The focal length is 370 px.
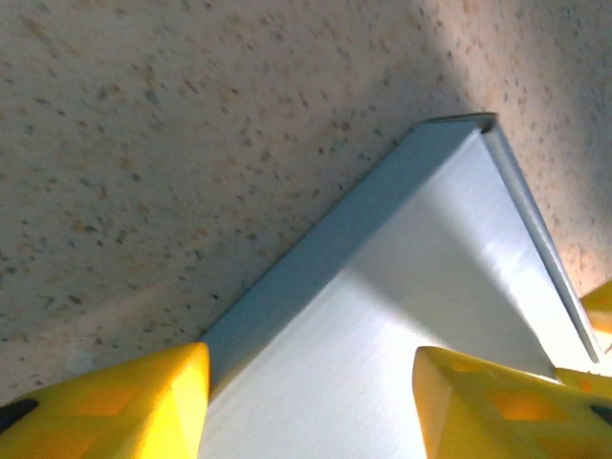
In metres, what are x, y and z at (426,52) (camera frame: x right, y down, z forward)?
(0.042, -0.061, 0.128)

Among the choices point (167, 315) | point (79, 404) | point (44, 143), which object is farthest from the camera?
point (167, 315)

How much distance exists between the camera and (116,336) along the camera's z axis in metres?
0.11

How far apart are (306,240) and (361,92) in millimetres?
52

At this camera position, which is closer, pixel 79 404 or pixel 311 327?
pixel 79 404

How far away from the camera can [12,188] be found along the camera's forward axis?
9.4 centimetres

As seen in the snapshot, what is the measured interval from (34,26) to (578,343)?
0.696 ft

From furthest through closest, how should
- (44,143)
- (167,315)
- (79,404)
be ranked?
(167,315)
(44,143)
(79,404)

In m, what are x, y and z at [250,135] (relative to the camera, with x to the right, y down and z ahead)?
(-0.017, -0.028, 0.113)

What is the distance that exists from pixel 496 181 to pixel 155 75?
0.10 m

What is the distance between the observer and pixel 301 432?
11.8 cm

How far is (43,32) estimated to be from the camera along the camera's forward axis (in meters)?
0.09

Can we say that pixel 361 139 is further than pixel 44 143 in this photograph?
Yes

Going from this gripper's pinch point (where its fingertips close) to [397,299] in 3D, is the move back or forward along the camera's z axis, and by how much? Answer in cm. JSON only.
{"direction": "forward", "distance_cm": 2.2}

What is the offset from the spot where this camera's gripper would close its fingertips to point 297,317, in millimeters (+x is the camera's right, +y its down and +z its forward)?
(-4, -10, 10)

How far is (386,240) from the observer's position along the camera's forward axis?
106 mm

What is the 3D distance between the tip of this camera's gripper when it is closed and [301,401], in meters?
0.03

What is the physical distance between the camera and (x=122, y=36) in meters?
0.10

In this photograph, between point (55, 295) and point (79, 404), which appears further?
point (55, 295)

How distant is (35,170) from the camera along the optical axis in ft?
0.31

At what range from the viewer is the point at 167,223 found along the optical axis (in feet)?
0.36

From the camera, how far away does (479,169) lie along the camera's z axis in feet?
0.35

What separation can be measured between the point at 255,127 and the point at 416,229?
2.23 inches

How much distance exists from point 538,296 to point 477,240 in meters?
0.04

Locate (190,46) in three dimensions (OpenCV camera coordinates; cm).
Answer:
(-3.2, -5.0, 10.1)

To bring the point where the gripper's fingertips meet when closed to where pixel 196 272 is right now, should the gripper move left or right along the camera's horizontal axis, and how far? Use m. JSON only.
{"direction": "left", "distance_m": 0.036}
